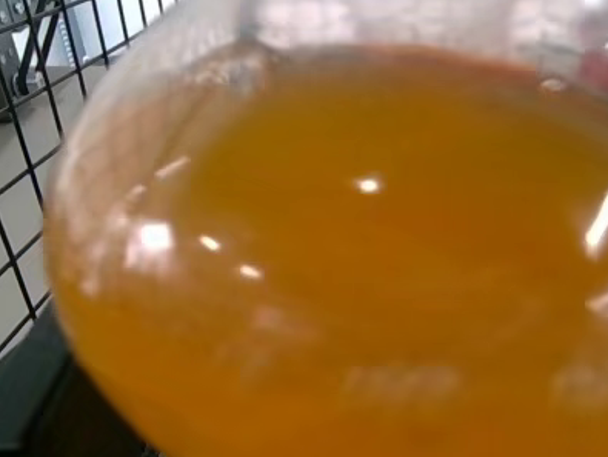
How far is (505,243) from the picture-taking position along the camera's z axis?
70 mm

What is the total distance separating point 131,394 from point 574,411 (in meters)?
0.05

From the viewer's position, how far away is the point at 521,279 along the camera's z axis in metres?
0.06

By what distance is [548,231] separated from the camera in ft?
0.24

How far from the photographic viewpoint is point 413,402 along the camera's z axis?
1.88 inches

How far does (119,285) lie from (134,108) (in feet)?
0.19

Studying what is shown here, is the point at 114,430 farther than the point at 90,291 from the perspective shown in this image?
Yes

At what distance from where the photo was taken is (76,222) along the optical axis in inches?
2.72

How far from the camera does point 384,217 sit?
74 millimetres

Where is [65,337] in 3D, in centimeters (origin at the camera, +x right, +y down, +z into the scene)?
(-3.0, 1.4, 7.8)

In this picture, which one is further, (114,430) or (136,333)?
(114,430)

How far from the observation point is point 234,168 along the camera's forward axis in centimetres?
8.8

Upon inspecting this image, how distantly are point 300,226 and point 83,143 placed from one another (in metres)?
0.04

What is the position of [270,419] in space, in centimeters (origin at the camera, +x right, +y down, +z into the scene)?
(-0.3, 1.6, 5.0)

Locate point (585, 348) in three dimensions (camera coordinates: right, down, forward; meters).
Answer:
(0.024, 0.010, 0.050)

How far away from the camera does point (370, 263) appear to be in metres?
0.06

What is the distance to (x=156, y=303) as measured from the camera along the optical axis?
0.06 meters

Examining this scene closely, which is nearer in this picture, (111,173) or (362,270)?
(362,270)
